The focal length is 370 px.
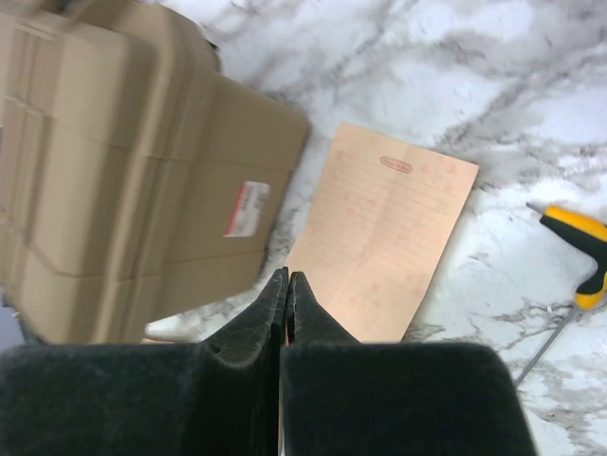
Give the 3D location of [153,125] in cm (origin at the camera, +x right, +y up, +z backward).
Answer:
(-9.1, 6.2, -22.0)

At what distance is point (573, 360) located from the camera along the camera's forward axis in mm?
264

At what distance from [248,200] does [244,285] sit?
10.1 centimetres

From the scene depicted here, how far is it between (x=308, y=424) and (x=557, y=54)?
329mm

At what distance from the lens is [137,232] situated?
0.806 ft

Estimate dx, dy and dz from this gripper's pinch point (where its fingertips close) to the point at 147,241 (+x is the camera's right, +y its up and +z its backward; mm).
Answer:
(-104, 12, -107)

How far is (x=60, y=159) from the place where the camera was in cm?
22.7

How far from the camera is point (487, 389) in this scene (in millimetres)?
31

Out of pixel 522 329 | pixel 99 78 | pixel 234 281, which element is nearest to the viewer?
pixel 99 78

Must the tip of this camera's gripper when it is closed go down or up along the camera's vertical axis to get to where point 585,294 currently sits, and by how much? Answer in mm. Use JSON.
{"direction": "down", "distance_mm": 24}

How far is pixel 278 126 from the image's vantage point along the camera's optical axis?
32.9cm

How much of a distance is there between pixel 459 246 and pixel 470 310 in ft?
0.17

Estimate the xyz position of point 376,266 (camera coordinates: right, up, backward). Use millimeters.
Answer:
(65, -33, -346)

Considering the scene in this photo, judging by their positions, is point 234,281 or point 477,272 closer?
point 477,272

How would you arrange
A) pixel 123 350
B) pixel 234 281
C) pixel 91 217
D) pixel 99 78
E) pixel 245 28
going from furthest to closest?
pixel 245 28 > pixel 234 281 > pixel 91 217 > pixel 99 78 > pixel 123 350

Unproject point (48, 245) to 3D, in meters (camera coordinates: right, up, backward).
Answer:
(-0.167, -0.010, -0.238)

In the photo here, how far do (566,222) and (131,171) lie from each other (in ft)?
0.95

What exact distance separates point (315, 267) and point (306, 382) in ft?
1.15

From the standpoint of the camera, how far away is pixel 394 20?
0.33 m

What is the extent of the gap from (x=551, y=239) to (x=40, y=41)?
0.37 metres

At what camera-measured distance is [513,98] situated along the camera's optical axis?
28.1cm

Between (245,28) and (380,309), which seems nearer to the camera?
(380,309)

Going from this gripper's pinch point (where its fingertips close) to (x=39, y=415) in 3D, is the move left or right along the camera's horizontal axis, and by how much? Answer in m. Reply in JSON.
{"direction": "left", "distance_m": 0.017}

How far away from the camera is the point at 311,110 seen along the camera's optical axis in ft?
1.25

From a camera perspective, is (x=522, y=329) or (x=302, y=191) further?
(x=302, y=191)

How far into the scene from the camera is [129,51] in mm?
201

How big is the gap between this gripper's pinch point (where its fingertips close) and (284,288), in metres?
0.03
